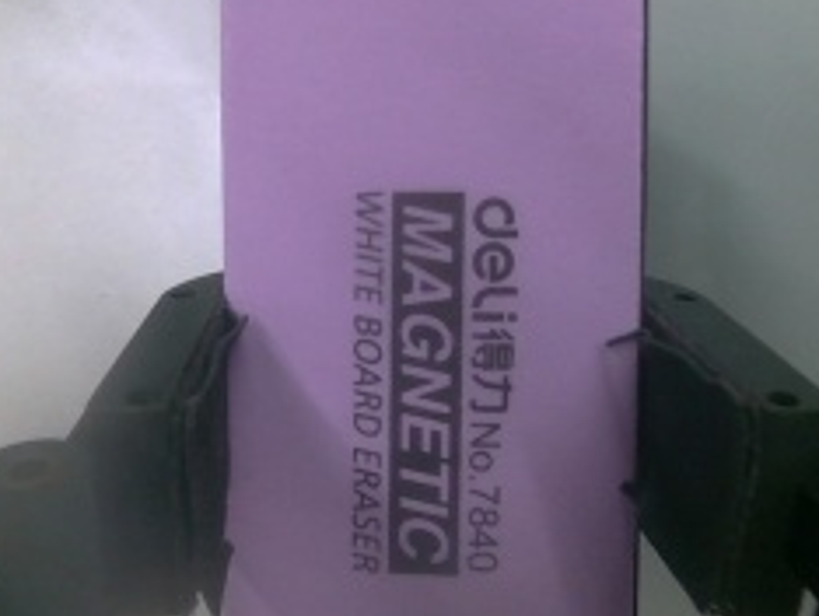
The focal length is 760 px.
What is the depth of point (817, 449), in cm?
6.6
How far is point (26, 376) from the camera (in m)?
0.202
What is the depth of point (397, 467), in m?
0.085
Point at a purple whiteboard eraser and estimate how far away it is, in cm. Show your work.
Position in the image: (435, 36)
Endpoints: (236, 308), (638, 308)
Size in pixels = 638 - 236 = 402 px
Actual size ~ 4.4 cm
Distance = focal length * actual size / size in pixels = 760 * 4.4 / 402 = 8.3 cm
